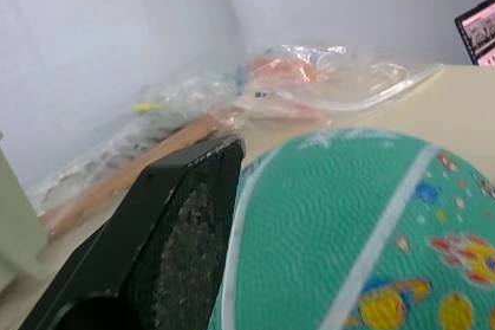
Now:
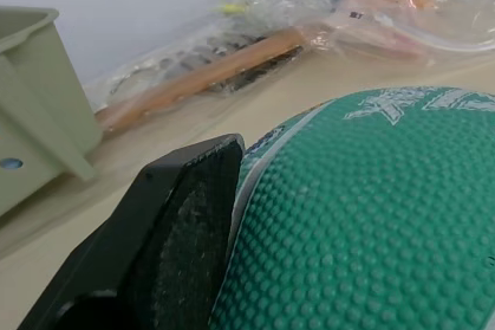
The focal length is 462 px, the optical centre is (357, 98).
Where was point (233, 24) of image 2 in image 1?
[149, 120]
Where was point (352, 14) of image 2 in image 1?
[257, 94]
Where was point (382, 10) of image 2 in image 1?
[281, 86]
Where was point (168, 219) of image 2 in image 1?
on the gripper
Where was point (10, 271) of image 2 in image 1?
out of view
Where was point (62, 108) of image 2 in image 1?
[13, 216]
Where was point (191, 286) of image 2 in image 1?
on the gripper
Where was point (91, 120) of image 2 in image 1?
[37, 223]
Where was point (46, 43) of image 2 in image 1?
out of view
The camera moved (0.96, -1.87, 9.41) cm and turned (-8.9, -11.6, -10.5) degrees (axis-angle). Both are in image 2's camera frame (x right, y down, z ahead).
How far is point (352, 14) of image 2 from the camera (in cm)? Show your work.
In image 1: (257, 94)
Lens distortion: small
Without the rotation = (257, 94) rotated by (8.9, 11.6, 10.5) degrees = (360, 13)
Parallax in x = 360 - 352 = 8 px, too small to triangulate
Depth: about 57.7 cm
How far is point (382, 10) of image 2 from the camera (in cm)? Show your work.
In image 1: (281, 86)
Lens distortion: small
Without the rotation = (281, 86) rotated by (8.9, 11.6, 10.5) degrees = (384, 9)
Parallax in x = 384 - 382 = 2 px, too small to triangulate
Depth: about 58.6 cm
